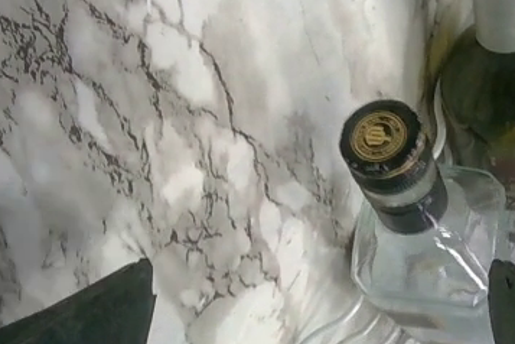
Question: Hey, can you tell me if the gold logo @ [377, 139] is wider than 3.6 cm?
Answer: no

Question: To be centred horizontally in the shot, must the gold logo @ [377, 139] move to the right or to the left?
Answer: left

